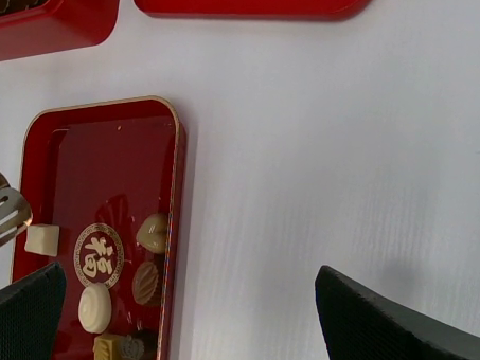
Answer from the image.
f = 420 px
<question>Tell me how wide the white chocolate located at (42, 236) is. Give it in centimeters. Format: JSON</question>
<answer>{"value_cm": 2.7}</answer>
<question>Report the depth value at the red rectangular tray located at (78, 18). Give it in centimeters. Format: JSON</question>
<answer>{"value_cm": 31.9}</answer>
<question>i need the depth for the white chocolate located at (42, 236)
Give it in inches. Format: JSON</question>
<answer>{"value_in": 13.7}</answer>
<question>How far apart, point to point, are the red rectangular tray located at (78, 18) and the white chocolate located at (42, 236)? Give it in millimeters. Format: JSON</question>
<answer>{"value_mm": 176}</answer>
